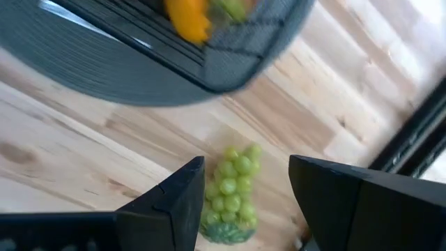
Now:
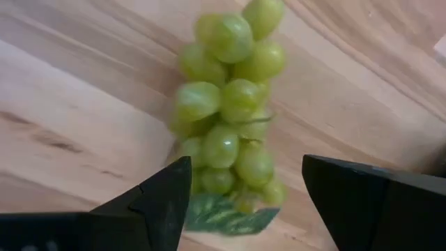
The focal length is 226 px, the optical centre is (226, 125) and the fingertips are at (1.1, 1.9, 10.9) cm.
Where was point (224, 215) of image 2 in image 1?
[232, 232]
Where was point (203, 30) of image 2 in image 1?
[229, 153]
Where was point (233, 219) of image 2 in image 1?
[236, 234]
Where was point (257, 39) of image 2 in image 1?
[250, 160]
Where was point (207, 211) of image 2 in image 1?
[225, 231]
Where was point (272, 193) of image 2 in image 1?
[253, 222]
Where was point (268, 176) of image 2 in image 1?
[252, 215]
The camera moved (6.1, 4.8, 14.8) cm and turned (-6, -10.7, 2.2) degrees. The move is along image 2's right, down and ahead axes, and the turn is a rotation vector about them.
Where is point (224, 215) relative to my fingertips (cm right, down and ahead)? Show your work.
Same point in image 1: (232, 232)
Lens distortion: small
Corrected for the turn = (232, 232) rotated by (6, 10.7, -2.2) degrees = (277, 205)
Parallax in x = 277 - 224 = 53 px
Pixels from centre = 277 - 226 = 51 px
Depth = (focal length · move right - pixels from centre · move ahead) / parallax = (226 · 6.1 - 51 · 14.8) / 53 = (1378.6 - 754.8) / 53 = 623.8 / 53 = 11.8 cm
Right of the camera = (x - centre x) · depth / focal length = (224 - 226) · 11.8 / 226 = -0.1 cm
Down from the camera = (y - centre y) · depth / focal length = (215 - 125) · 11.8 / 226 = 4.7 cm
Offset = (right, down, depth) - fingertips = (-0.1, 4.7, 11.8) - (1.1, 1.9, 10.9) = (-1.2, 2.8, 0.9) cm
Between the fingers? no
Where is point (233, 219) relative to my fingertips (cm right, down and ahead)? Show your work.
Same point in image 1: (236, 234)
Lens distortion: small
Corrected for the turn = (236, 234) rotated by (6, 10.7, -2.2) degrees = (281, 207)
Parallax in x = 281 - 233 = 48 px
Pixels from centre = 281 - 226 = 55 px
Depth = (focal length · move right - pixels from centre · move ahead) / parallax = (226 · 6.1 - 55 · 14.8) / 48 = (1378.6 - 814) / 48 = 564.6 / 48 = 11.8 cm
Right of the camera = (x - centre x) · depth / focal length = (233 - 226) · 11.8 / 226 = 0.4 cm
Down from the camera = (y - centre y) · depth / focal length = (219 - 125) · 11.8 / 226 = 4.9 cm
Offset = (right, down, depth) - fingertips = (0.4, 4.9, 11.8) - (1.1, 1.9, 10.9) = (-0.7, 3.0, 0.9) cm
Between the fingers? no
